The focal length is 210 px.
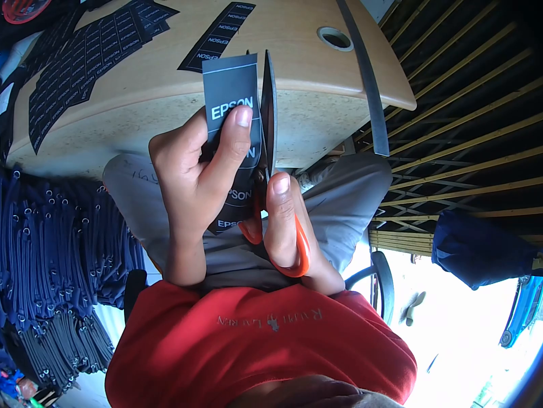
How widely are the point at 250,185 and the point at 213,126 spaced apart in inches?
2.56

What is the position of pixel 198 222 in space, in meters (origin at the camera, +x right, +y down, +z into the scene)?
(-0.062, 0.016, 0.169)

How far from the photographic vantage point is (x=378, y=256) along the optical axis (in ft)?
1.485

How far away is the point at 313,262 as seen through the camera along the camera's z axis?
0.221 metres

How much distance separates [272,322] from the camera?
279mm

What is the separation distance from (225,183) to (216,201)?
0.057ft

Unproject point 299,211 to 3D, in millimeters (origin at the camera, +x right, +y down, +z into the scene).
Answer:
(24, 7, 183)

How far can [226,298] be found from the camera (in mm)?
300

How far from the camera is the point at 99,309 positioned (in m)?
0.791

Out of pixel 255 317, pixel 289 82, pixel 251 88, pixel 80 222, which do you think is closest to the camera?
pixel 251 88

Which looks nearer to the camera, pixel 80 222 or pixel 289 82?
pixel 289 82

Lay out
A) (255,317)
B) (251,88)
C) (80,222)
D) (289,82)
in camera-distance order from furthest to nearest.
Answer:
1. (80,222)
2. (255,317)
3. (289,82)
4. (251,88)

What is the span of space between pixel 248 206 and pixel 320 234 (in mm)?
285

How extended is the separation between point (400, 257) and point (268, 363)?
1.218 meters

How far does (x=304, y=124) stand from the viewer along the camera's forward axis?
44.3cm

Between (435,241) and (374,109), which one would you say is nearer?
(374,109)

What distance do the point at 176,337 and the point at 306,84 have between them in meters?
0.366

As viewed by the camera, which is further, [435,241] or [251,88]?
[435,241]

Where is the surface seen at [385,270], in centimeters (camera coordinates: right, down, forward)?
(27.8, 15.8, 43.3)

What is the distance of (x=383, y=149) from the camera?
0.844 ft

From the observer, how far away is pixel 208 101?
10.7 centimetres

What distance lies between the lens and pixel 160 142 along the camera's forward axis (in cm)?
12.4

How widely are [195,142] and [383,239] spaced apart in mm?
1030
